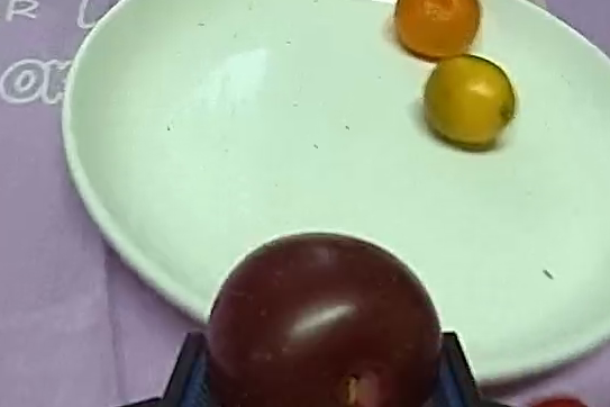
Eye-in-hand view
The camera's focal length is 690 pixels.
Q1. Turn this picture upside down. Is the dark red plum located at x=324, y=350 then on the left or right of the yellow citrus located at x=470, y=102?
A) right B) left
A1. A)

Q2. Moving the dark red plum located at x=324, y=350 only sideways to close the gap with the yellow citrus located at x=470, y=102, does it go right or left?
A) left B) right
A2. B)

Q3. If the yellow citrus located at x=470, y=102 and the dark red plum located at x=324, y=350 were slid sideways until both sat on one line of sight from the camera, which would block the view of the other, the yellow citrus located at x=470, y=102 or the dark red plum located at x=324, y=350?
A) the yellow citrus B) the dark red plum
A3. B)

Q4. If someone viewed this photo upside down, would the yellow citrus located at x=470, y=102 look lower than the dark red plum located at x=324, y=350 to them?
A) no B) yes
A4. B)

